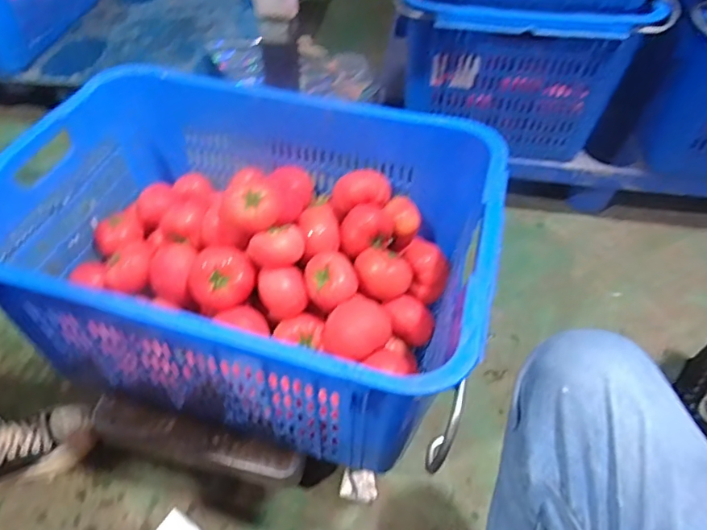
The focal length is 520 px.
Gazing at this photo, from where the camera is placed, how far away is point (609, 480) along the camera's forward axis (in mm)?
408

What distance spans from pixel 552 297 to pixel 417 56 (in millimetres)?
545

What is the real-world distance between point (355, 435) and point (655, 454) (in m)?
0.310

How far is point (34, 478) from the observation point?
0.836 m

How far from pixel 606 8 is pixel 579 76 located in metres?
0.113

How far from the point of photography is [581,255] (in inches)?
44.25

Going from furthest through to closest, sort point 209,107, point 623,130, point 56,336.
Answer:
point 623,130, point 209,107, point 56,336

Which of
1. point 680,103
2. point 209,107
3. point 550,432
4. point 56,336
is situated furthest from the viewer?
point 680,103

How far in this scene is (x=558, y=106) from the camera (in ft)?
3.403

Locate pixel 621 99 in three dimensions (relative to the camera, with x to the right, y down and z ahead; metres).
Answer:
(0.516, -0.320, 1.047)

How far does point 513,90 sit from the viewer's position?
1.031 metres

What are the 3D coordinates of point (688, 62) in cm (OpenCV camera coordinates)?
(56.8, -34.5, 92.9)

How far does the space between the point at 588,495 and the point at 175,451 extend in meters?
0.604

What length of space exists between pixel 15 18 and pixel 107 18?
1.321 feet

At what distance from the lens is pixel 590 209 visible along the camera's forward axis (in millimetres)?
1228

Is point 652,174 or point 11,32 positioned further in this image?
point 11,32

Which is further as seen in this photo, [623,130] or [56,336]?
[623,130]

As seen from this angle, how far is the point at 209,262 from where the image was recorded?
69.1 cm

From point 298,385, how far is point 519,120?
78.0cm

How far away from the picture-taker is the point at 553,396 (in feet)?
1.454

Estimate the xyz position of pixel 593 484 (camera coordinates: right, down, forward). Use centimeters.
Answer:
(18.3, 16.9, 41.3)

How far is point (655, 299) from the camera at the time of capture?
41.68 inches

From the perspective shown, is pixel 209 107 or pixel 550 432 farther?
pixel 209 107
